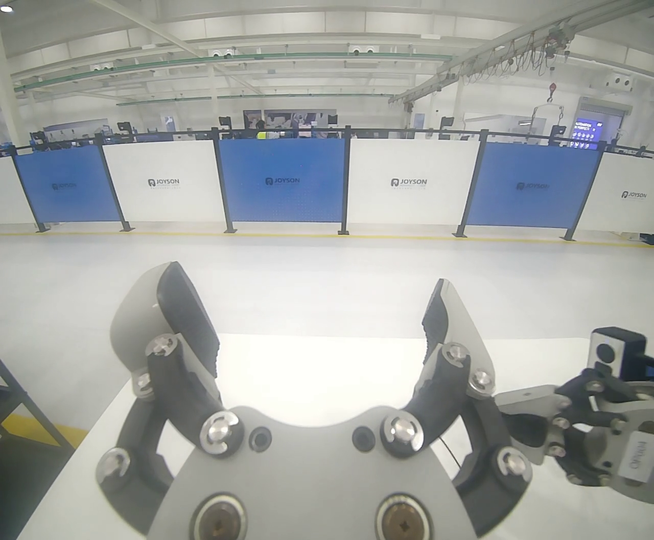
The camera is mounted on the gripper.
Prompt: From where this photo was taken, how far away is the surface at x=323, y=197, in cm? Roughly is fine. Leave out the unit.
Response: 298

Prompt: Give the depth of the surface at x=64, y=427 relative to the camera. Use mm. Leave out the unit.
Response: 1002

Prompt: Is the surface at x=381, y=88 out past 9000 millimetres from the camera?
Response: No.

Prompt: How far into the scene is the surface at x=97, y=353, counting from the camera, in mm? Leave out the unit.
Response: 1395

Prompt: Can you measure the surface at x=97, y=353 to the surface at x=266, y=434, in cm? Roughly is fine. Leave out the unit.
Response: 192

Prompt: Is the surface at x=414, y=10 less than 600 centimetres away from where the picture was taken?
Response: Yes.

